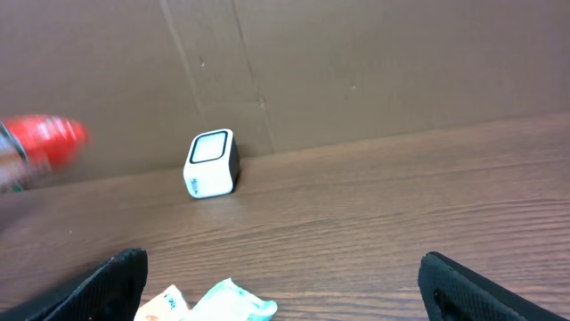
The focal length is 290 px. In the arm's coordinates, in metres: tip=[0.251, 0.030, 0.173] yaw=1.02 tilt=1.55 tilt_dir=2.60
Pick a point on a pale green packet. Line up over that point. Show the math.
Pale green packet: at (228, 303)
Spot straight below the gripper: below the image
Error right in the image ~ -0.093 m
Error up in the image ~ 0.120 m
Image right, in the arm's axes = (cos(yaw), sin(yaw)) = (cos(1.02), sin(1.02)) = (0.523, 0.852)
Image up, in the arm's axes = (-sin(yaw), cos(yaw)) = (-0.852, 0.523)
Move = error right * image right + error up * image up = -0.093 * (0.523, 0.852) + 0.120 * (-0.852, 0.523) = (-0.151, -0.016) m
New position = tip + move = (0.251, 0.030) + (-0.151, -0.016) = (0.100, 0.014) m
Distance to move = sqrt((-0.151)**2 + (-0.016)**2) = 0.152 m
Lined up already (within 0.02 m)? 0.152 >= 0.02, so no
